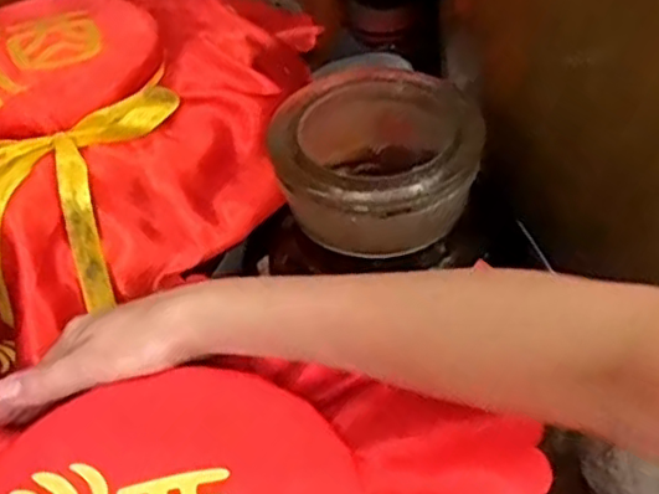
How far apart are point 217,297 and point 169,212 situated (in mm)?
198

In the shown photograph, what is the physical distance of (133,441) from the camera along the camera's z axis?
0.365m

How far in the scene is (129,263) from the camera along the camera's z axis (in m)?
0.559

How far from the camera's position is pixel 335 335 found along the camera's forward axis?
357 millimetres

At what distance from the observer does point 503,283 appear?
331mm

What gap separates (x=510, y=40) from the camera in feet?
1.856

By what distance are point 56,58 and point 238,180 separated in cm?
16.5

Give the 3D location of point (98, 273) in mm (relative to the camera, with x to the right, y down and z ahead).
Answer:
(-169, 20, 562)

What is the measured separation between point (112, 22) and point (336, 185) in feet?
0.872

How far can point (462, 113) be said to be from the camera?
1.685 feet

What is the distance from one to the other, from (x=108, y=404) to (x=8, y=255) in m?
0.192

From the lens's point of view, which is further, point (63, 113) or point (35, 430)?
point (63, 113)

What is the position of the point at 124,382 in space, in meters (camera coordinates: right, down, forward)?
(-0.105, 0.070, 0.395)

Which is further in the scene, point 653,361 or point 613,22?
point 613,22

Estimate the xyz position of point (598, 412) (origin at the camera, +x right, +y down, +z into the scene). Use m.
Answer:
(0.107, 0.066, 0.297)

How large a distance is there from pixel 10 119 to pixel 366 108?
254 mm

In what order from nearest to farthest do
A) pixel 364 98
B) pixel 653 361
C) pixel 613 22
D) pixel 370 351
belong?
1. pixel 653 361
2. pixel 370 351
3. pixel 613 22
4. pixel 364 98

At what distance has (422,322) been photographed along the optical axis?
340mm

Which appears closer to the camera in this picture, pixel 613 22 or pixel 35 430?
pixel 35 430

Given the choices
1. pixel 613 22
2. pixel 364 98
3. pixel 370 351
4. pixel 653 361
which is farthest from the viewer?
pixel 364 98

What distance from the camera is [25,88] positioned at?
55.9 cm

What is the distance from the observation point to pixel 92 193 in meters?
0.551

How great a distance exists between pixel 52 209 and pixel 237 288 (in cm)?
21.8
